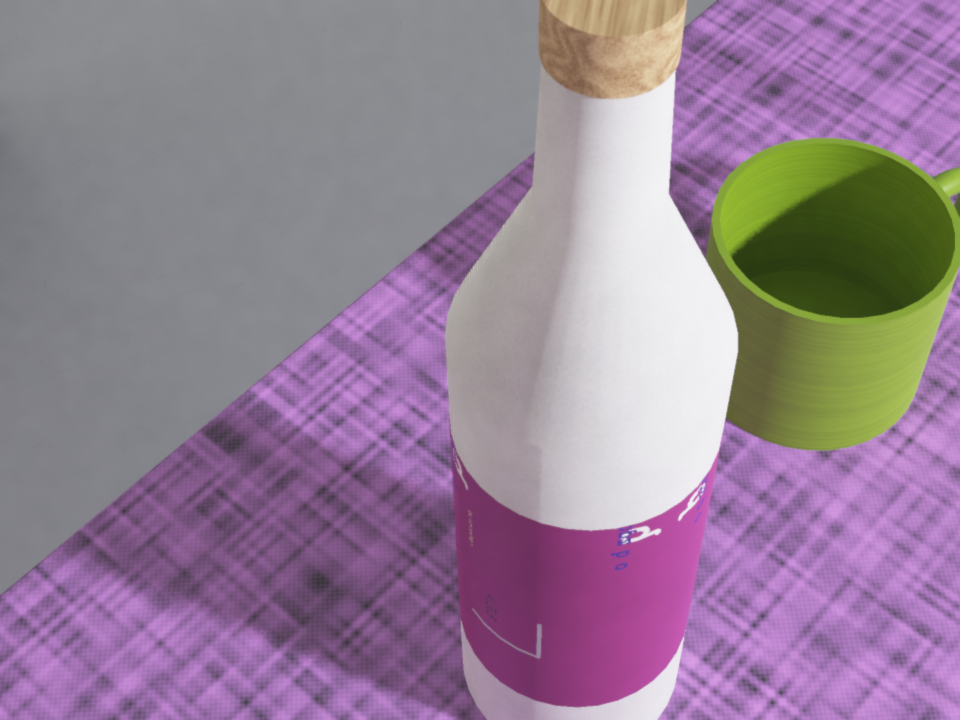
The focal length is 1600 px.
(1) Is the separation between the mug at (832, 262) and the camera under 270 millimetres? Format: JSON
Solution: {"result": false}
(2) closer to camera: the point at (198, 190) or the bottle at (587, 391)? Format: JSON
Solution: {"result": "bottle at (587, 391)"}
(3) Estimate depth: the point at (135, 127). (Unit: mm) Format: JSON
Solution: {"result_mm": 1935}
